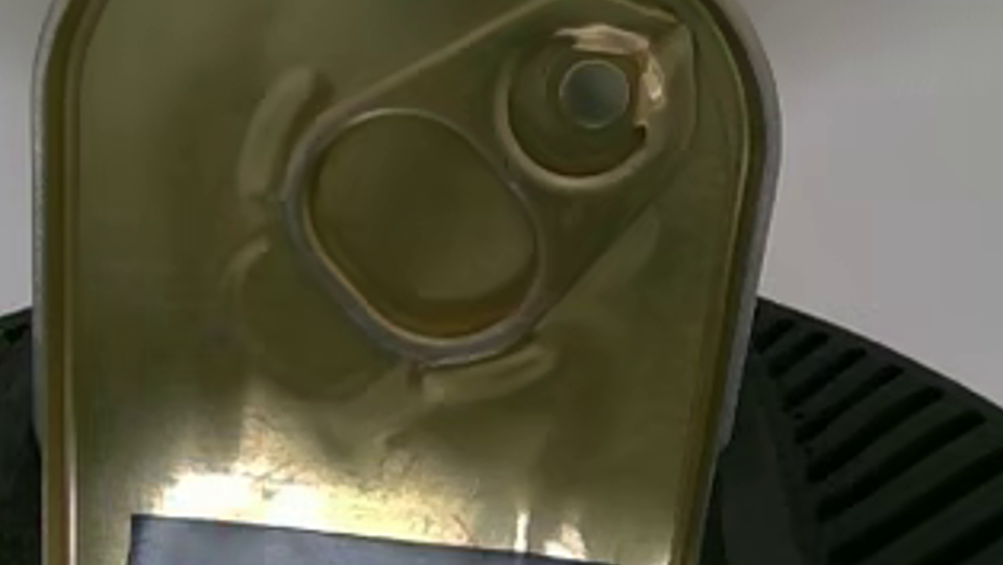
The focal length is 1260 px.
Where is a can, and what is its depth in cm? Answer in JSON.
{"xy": [410, 170], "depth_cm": 9.4}
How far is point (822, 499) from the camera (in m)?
0.089
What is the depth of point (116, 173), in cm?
9.4
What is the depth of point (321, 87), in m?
0.093
